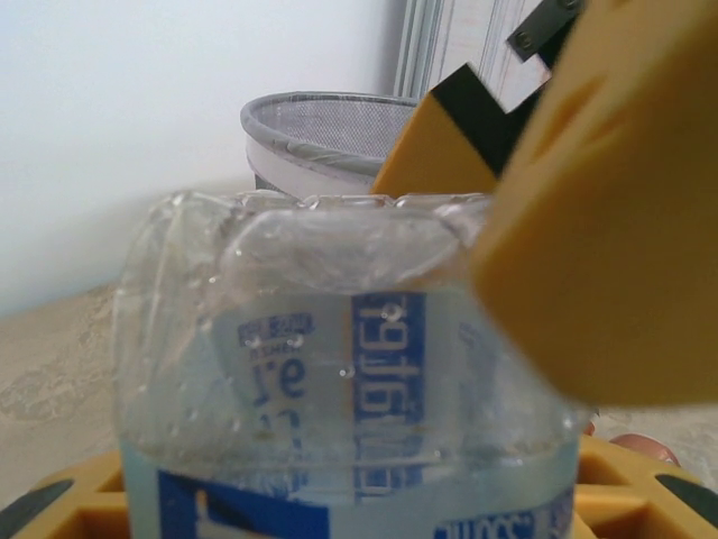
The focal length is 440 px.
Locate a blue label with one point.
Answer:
(247,511)

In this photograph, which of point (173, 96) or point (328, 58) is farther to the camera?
point (328, 58)

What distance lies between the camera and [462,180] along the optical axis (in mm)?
135

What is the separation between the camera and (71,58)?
480mm

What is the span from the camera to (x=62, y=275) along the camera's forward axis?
1.869 ft

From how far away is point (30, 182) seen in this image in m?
0.502

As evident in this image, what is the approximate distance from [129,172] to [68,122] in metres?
0.093

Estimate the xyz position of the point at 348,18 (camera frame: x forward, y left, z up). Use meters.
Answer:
(0.743, 0.010, 0.424)

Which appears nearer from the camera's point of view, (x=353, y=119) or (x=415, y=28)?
(x=353, y=119)

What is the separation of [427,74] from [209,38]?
393 mm

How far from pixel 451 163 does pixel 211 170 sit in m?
0.605

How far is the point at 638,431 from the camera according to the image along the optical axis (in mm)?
471

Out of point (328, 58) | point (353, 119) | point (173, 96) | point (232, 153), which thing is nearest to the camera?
point (353, 119)

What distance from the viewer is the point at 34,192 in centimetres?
50.8

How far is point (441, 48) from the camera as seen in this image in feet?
2.502

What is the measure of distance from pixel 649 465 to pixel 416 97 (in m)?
0.839

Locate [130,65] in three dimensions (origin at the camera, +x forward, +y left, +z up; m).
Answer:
(0.527, 0.273, 0.245)

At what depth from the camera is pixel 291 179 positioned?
0.286 meters
